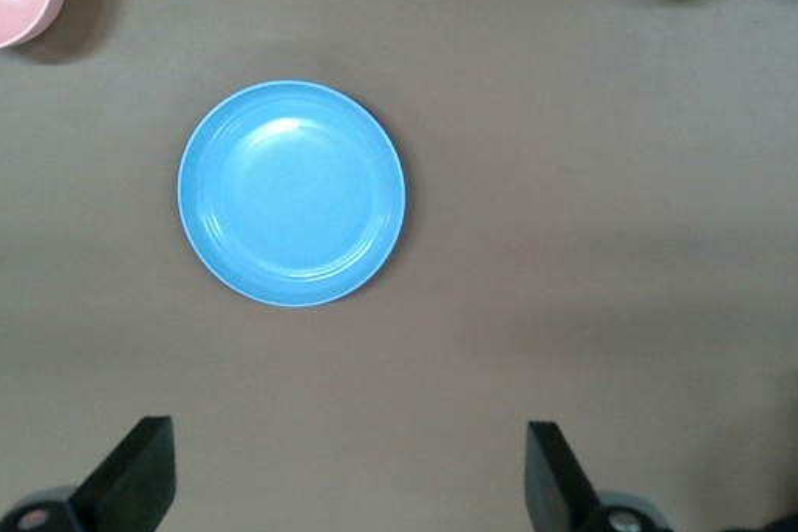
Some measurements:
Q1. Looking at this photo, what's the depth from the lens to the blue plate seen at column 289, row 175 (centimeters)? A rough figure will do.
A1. Around 53 centimeters.

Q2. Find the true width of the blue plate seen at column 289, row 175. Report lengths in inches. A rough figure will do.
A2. My estimate is 8 inches.

